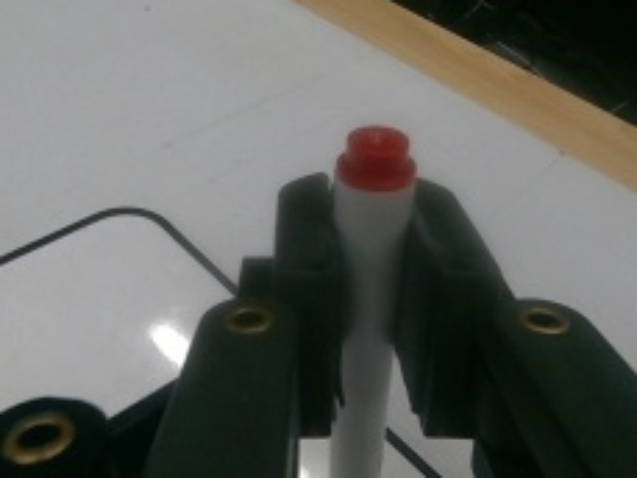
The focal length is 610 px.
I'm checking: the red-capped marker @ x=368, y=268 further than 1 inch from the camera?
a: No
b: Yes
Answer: b: Yes
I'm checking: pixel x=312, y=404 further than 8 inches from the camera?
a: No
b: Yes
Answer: a: No
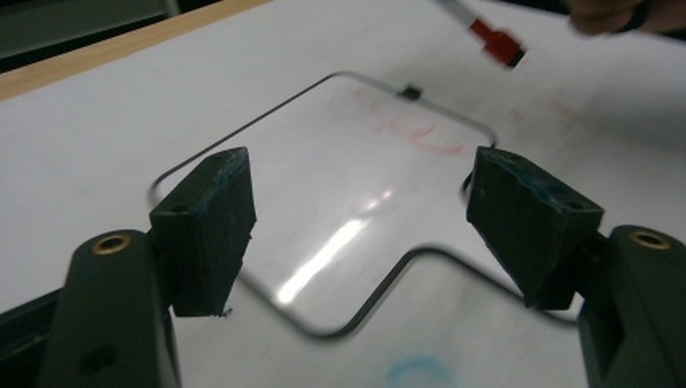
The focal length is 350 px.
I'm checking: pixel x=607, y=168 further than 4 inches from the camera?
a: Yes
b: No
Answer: a: Yes
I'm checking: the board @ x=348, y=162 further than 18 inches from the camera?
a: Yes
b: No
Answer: b: No
